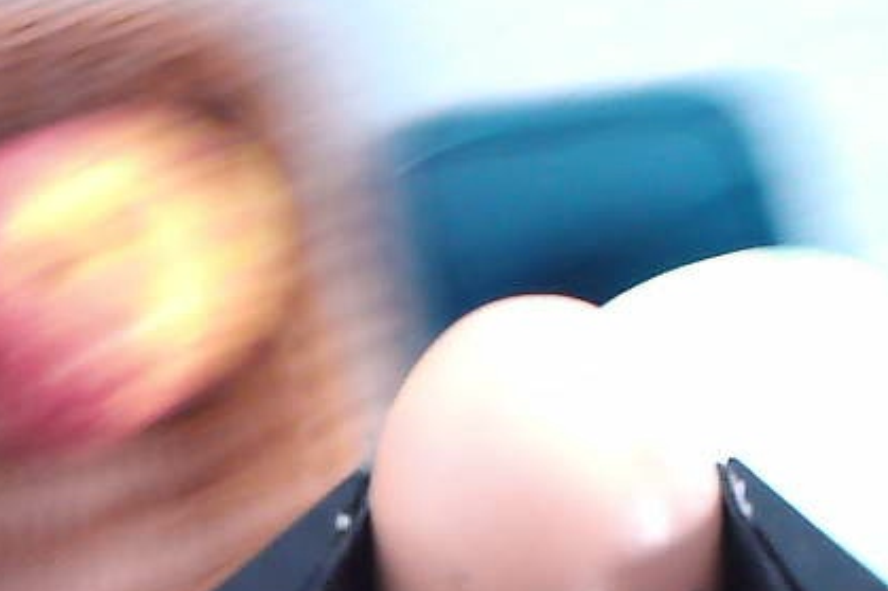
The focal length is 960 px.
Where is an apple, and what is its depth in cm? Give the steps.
Pixel: (94, 267)
Edges: (12, 138), (166, 414)
Span in the image = √((166 - 12)² + (414 - 138)²) = 316 px
Actual span ≈ 7.3 cm
Distance = focal length · actual span / span in the image = 960 · 7.3 / 316 = 22.2 cm
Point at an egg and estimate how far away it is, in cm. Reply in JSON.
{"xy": [545, 511], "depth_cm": 9.6}
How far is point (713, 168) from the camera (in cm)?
38.5
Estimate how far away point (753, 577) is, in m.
0.10
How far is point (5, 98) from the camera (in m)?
0.25
